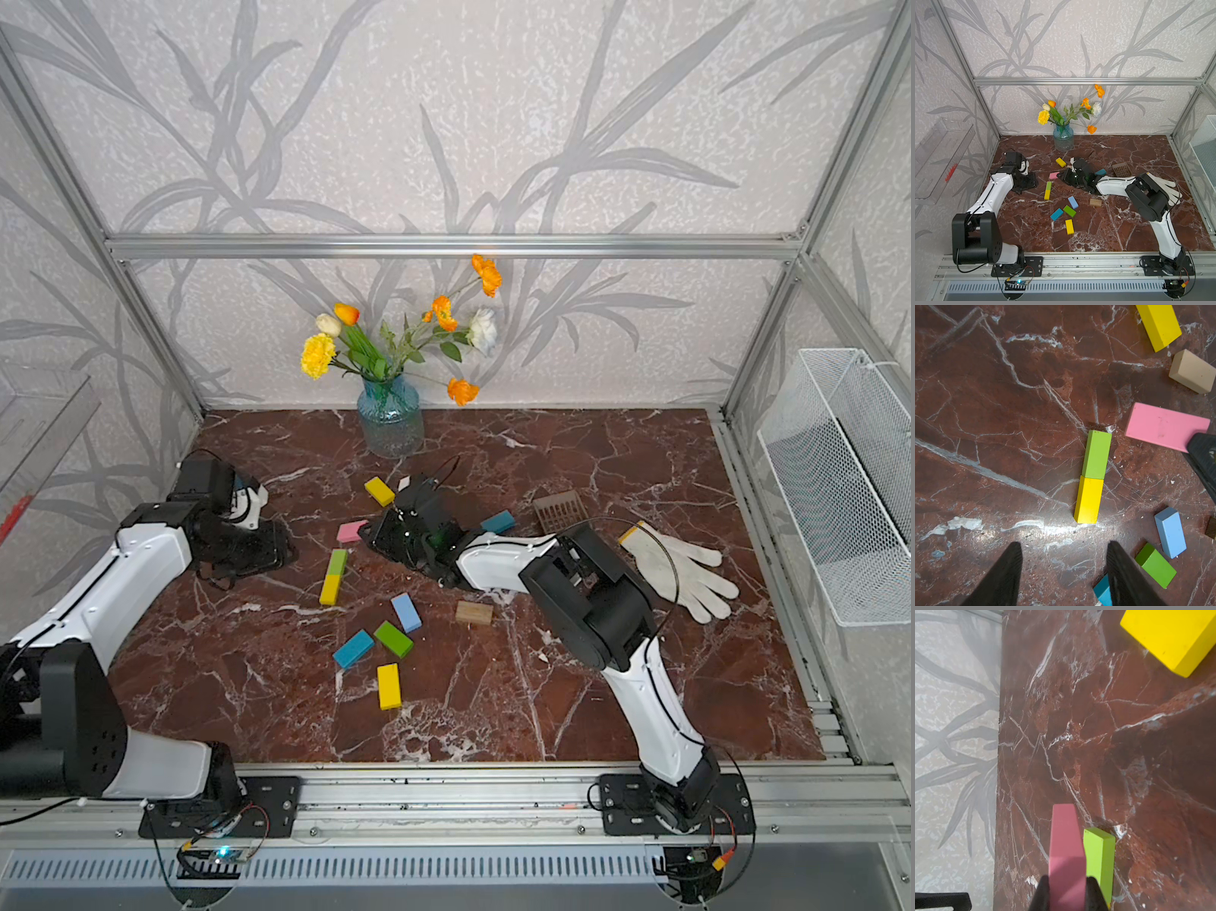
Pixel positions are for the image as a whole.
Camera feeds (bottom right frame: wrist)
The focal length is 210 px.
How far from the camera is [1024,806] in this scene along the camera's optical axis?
12.99 inches

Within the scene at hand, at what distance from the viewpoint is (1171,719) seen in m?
0.130

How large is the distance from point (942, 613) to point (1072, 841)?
0.571 meters

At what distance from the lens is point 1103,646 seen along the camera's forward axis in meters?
0.186

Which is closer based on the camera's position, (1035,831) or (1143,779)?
(1143,779)

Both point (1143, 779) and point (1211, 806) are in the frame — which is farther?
point (1143, 779)

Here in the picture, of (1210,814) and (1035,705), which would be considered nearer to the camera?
(1210,814)

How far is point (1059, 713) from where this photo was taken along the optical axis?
0.809 ft

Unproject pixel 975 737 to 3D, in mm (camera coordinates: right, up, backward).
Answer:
(-214, 50, -504)

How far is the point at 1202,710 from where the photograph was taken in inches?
4.50

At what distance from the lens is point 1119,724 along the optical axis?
16.6 cm

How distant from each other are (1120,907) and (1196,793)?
0.330 feet

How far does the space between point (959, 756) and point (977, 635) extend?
0.884 ft

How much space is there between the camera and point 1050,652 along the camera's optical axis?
0.892 feet

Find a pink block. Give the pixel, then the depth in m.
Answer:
[1066, 867], 0.083 m

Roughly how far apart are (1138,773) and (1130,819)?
33 millimetres

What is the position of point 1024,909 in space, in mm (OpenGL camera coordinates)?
(-61, -210, -316)

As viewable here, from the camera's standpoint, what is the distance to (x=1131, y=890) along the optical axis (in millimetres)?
150
